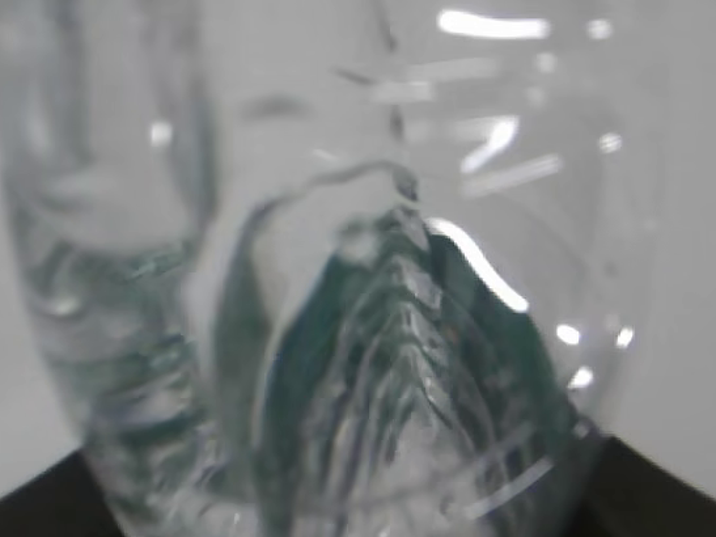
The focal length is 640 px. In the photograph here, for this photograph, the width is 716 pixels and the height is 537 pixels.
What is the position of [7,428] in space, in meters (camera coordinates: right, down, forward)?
(-0.128, 0.058, 0.239)

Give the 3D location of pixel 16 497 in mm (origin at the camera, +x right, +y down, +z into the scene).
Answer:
(-37, 25, 72)

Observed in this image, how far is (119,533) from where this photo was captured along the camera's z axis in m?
0.067

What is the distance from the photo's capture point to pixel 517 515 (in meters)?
0.096

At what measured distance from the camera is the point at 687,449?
0.365 metres

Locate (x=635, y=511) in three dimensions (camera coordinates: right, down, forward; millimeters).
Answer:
(29, 25, 70)

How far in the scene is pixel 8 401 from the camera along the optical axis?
9.43 inches

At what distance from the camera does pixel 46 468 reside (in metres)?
0.258

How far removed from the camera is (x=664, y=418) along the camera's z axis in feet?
1.196

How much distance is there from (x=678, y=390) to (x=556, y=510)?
0.324 metres

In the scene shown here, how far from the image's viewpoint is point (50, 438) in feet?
0.856

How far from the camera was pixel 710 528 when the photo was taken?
0.218 ft

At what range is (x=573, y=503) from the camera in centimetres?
7.5
